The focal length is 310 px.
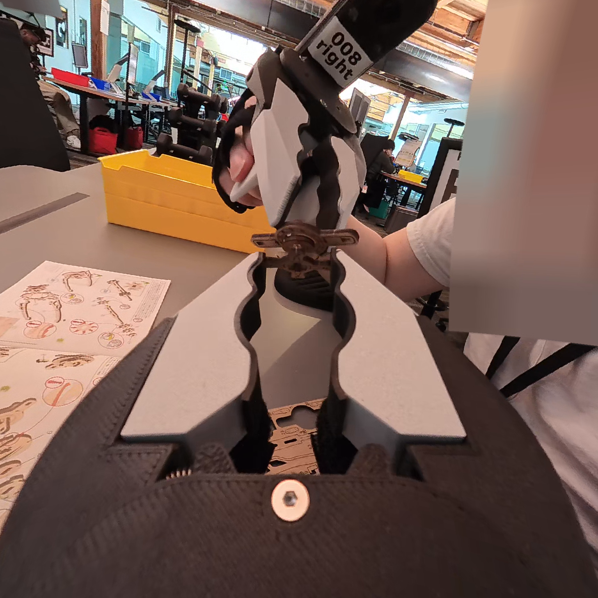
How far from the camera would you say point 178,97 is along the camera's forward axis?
1042 millimetres

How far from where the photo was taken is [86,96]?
3.504m

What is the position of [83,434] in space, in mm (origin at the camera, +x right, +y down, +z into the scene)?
(-43, 27, 66)

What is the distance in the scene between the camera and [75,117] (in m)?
3.812

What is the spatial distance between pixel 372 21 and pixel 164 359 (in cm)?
23.2

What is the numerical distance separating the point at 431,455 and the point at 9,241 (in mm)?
522

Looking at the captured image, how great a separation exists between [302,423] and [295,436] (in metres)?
0.016

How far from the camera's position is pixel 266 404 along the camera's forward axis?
277 mm

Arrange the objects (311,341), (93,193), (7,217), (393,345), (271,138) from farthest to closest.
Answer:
(93,193) > (7,217) > (311,341) > (271,138) > (393,345)

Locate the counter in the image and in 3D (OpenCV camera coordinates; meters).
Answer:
[47, 215], at (-0.391, -0.132, 0.486)

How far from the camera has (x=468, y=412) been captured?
6.9 centimetres

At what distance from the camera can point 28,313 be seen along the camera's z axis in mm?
294

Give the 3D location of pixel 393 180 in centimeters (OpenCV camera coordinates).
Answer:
(144.7, -181.9, 466.7)

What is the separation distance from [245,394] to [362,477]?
0.030 meters

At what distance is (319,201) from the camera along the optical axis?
0.176 meters

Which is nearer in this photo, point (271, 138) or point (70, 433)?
point (70, 433)

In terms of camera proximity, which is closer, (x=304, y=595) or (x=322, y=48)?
(x=304, y=595)

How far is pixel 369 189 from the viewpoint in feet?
14.846
